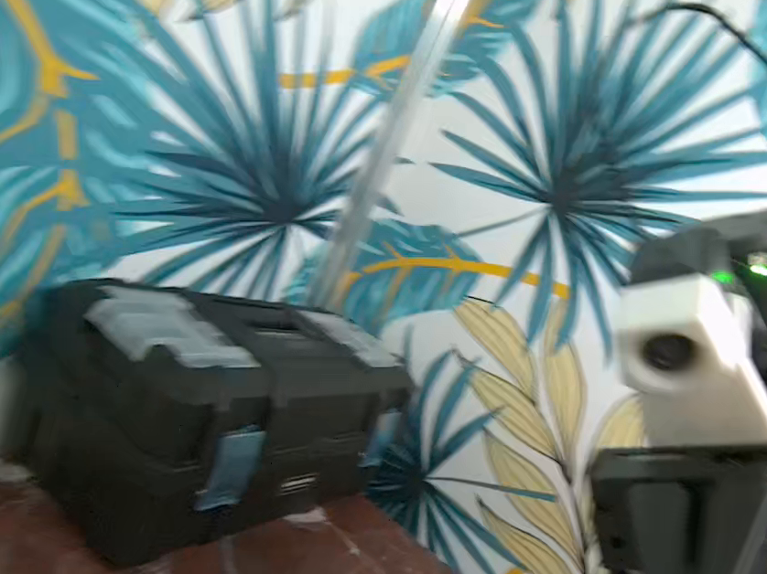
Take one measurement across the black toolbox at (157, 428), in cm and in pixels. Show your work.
Physical size: about 37.6 cm
Edge pixels: (26, 411), (379, 459)
Apparent size = sqrt((379 - 26)^2 + (459 - 411)^2) = 356 px
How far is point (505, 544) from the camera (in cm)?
86.4
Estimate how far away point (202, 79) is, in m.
0.610
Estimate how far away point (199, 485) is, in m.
0.532
